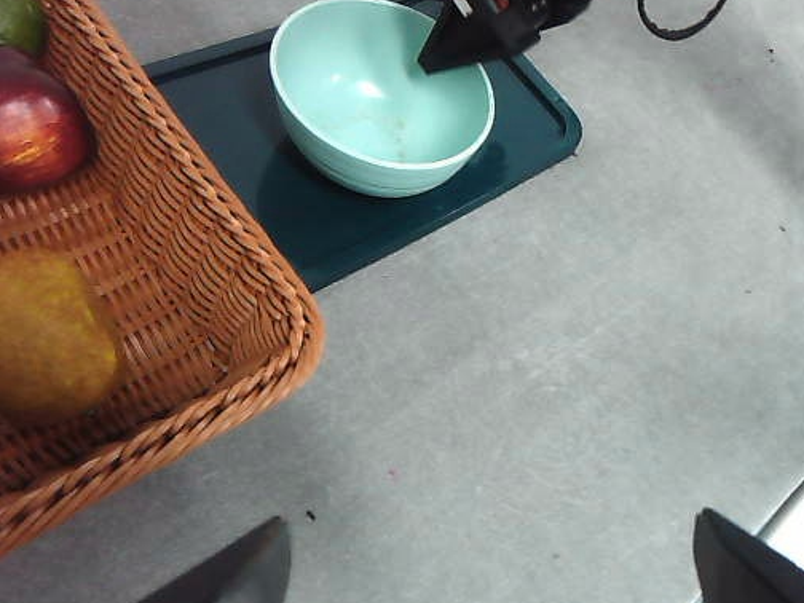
Robot self-check: advance 30 cm in gripper direction; still short of the yellow-brown fruit seen at (35, 334)?

no

how far forward must the claw go to be level with the wicker basket seen at (214, 279)
Measure in cm.

About 21.8 cm.

Looking at the gripper, is the yellow-brown fruit seen at (35, 334) off to its left or its right?

Left, as far as I can tell.

